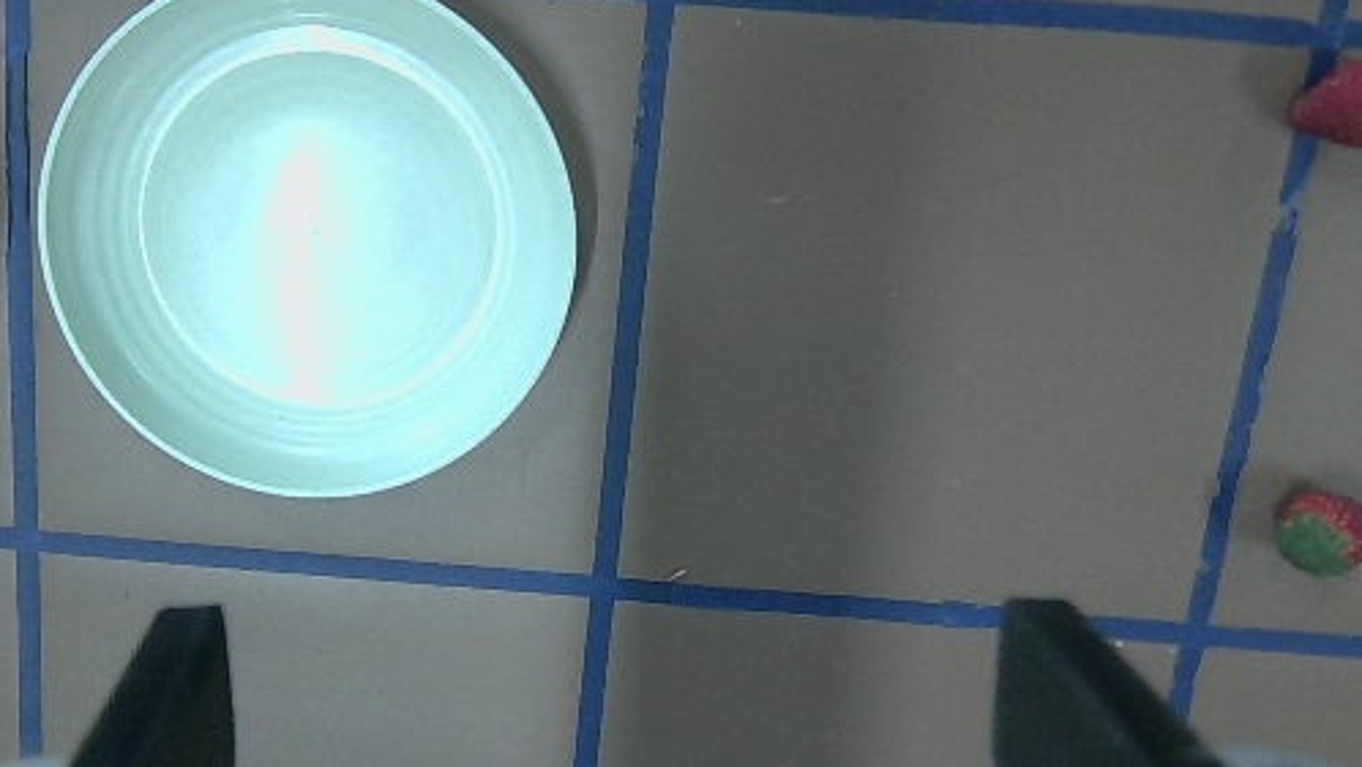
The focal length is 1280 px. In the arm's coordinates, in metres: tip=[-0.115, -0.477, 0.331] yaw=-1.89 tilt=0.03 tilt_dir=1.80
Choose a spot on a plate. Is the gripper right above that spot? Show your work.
Plate: pixel (307, 211)
Where the gripper would land: (590, 225)
Gap right in the image ≈ -0.107 m
Gap up in the image ≈ 0.007 m
Image right, in the arm's axes = (cos(yaw), sin(yaw)) = (cos(-1.89), sin(-1.89)) = (-0.314, -0.949)
Image up, in the arm's axes = (-sin(yaw), cos(yaw)) = (0.949, -0.314)
Move = gap right * image right + gap up * image up = -0.107 * (-0.314, -0.949) + 0.007 * (0.949, -0.314) = (0.040, 0.099) m
Goal = tip + move = (-0.115, -0.477) + (0.040, 0.099) = (-0.075, -0.378) m
Distance to move = sqrt(0.040^2 + 0.099^2) = 0.107 m
Lined up (within 0.02 m)? 0.107 >= 0.02, so no
